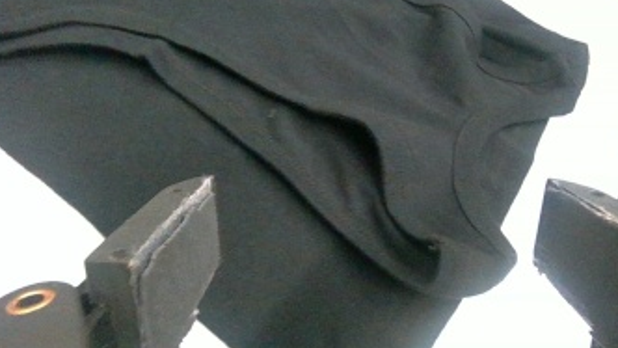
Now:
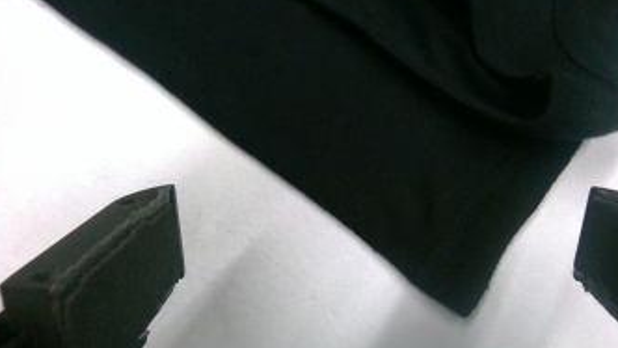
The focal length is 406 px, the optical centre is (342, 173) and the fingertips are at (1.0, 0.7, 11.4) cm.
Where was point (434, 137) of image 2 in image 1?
[345, 286]
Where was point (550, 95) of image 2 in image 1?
[439, 266]
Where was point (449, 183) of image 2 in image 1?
[355, 333]
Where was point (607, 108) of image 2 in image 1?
[484, 274]
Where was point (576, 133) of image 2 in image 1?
[458, 294]
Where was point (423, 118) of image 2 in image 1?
[336, 266]
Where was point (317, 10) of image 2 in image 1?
[251, 154]
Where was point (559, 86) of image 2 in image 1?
[446, 260]
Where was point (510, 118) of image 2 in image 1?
[408, 277]
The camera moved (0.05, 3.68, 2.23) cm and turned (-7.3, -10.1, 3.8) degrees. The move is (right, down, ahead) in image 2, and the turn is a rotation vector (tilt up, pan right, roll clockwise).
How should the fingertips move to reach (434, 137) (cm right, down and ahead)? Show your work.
Same point in image 1: (345, 286)
Lens distortion: small
Without the rotation = (345, 286) rotated by (7.3, 10.1, -3.8) degrees = (422, 231)
Disparity in y = 231 - 137 = 94 px
Pixels from centre = 231 - 173 = 58 px
Depth = (focal length * move down - pixels from centre * move ahead) / disparity = (406 * 3.68 - 58 * 2.23) / 94 = (1494.08 - 129.34) / 94 = 1364.74 / 94 = 14.5 cm
Right of the camera = (x - centre x) * depth / focal length = (434 - 342) * 14.5 / 406 = 3.3 cm
Down from the camera = (y - centre y) * depth / focal length = (137 - 173) * 14.5 / 406 = -1.3 cm
From the fingertips = (right, down, depth) - fingertips = (3.3, -1.3, 14.5) - (1.0, 0.7, 11.4) = (2.3, -2.0, 3.1) cm
Is that point where the fingertips would close? no
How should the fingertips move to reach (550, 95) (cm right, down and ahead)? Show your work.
Same point in image 1: (439, 266)
Lens distortion: small
Without the rotation = (439, 266) rotated by (7.3, 10.1, -3.8) degrees = (521, 207)
Disparity in y = 207 - 95 = 112 px
Pixels from centre = 207 - 173 = 34 px
Depth = (focal length * move down - pixels from centre * move ahead) / disparity = (406 * 3.68 - 34 * 2.23) / 112 = (1494.08 - 75.82) / 112 = 1418.26 / 112 = 12.7 cm
Right of the camera = (x - centre x) * depth / focal length = (550 - 342) * 12.7 / 406 = 6.5 cm
Down from the camera = (y - centre y) * depth / focal length = (95 - 173) * 12.7 / 406 = -2.4 cm
From the fingertips = (right, down, depth) - fingertips = (6.5, -2.4, 12.7) - (1.0, 0.7, 11.4) = (5.5, -3.1, 1.3) cm
Is that point where the fingertips would close? no
